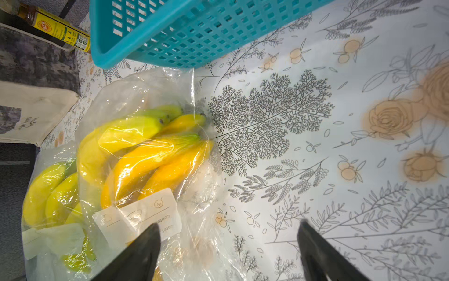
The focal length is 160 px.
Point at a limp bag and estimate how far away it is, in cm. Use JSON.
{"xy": [148, 179], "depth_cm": 18.0}
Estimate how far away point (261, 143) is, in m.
0.177
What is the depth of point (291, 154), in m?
0.161
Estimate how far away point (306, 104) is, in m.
0.158
